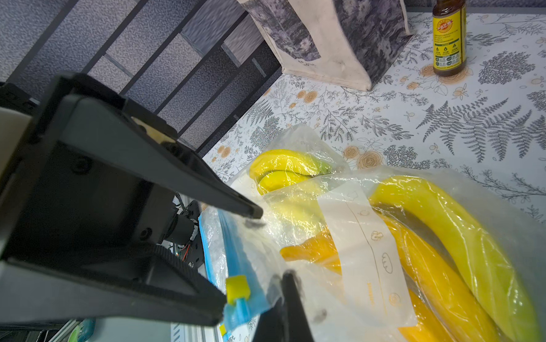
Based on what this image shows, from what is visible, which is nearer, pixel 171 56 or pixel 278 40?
pixel 278 40

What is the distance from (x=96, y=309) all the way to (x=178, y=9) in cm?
68.6

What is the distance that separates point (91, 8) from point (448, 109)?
2.567 feet

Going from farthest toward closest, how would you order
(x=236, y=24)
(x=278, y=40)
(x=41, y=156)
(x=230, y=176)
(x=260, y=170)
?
(x=236, y=24), (x=230, y=176), (x=278, y=40), (x=260, y=170), (x=41, y=156)

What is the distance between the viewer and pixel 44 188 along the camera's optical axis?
0.257 feet

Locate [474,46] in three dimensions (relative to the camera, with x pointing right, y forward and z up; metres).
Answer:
(0.347, 0.341, 0.199)

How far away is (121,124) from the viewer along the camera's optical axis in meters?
0.084

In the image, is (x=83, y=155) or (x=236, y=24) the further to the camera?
(x=236, y=24)

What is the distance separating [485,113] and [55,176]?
445 millimetres

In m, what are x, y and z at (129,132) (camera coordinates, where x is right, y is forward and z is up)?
(-0.058, 0.085, 0.014)

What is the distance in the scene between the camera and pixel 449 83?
1.106ft

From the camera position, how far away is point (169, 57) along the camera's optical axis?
0.606 metres

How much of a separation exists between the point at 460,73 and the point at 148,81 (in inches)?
29.24

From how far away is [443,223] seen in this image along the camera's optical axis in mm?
196

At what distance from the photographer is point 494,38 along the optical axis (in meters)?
0.328

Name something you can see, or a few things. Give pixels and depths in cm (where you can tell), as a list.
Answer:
- yellow slider (236, 286)
- slick zip-top bag (364, 237)
- banana (443, 217): 19.6 cm

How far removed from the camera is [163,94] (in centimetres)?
64.9

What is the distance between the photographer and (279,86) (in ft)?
2.173
